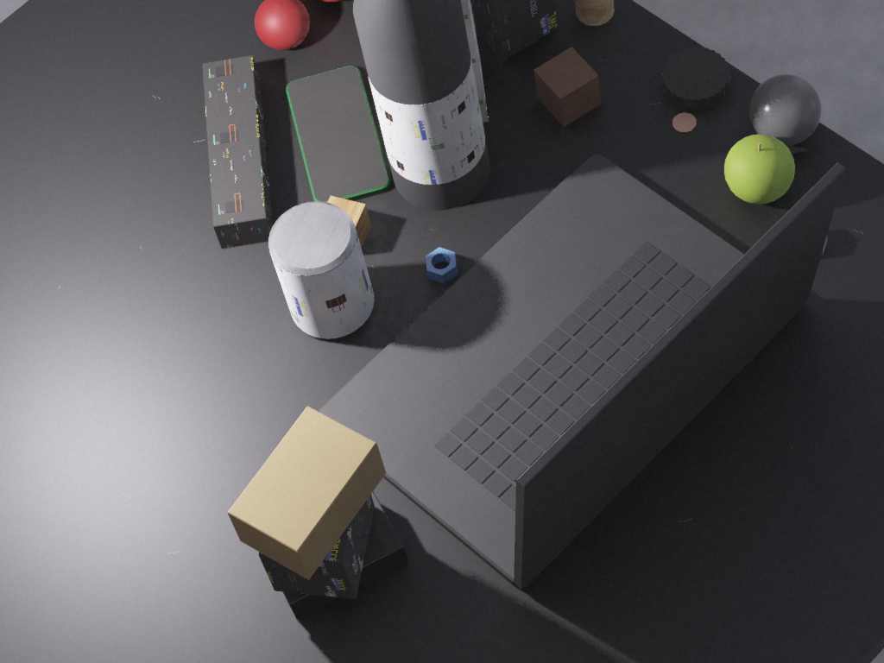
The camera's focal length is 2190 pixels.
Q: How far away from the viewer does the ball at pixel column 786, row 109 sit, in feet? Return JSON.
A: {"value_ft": 6.2}
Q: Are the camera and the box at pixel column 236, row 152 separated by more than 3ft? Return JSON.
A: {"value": true}
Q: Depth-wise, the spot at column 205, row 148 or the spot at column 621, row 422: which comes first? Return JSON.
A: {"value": "spot at column 621, row 422"}
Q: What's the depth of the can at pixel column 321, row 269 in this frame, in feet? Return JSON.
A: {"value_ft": 5.9}
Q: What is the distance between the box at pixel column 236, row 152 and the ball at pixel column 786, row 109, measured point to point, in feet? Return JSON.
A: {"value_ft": 1.6}
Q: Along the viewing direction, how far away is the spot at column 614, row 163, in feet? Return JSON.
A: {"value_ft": 6.4}
